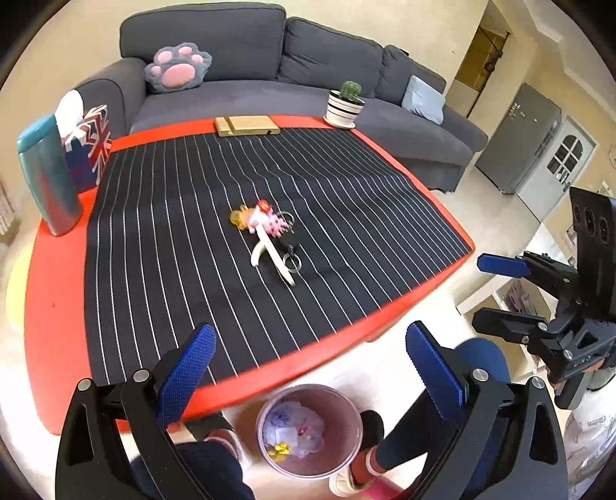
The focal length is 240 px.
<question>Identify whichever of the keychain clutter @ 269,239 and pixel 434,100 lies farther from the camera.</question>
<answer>Pixel 434,100</answer>
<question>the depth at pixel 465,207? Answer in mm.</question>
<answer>Approximately 1592 millimeters</answer>
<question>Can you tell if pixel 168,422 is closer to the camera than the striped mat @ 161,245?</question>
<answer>Yes</answer>
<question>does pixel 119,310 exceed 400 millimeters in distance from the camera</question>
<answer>No</answer>
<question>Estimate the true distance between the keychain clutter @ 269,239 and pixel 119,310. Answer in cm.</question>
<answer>Approximately 17.4 centimeters</answer>
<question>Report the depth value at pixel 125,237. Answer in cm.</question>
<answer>Approximately 21.3 centimeters</answer>
